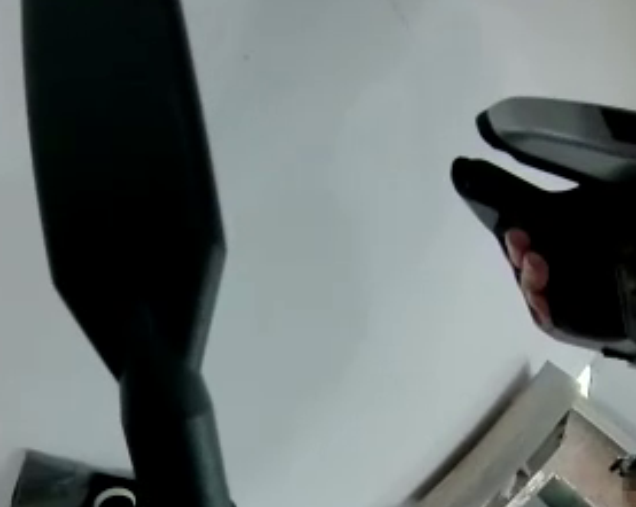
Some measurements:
Report the depth value at the spot at pixel column 476, row 262. (in millimetres) Roughly is fine.
=> 642 mm or so.
Report the depth value at the spot at pixel column 402, row 393. (in millimetres) Roughly is fine.
=> 651 mm or so.
Report the depth value at the spot at pixel column 460, row 246. (in millimetres) Roughly is fine.
=> 600 mm or so.
Report the depth value at the spot at pixel column 278, row 76. (in millimetres) Roughly is fine.
=> 358 mm or so.
Report the depth value at the spot at pixel column 106, row 443. (in millimetres) Roughly is fine.
=> 335 mm or so.
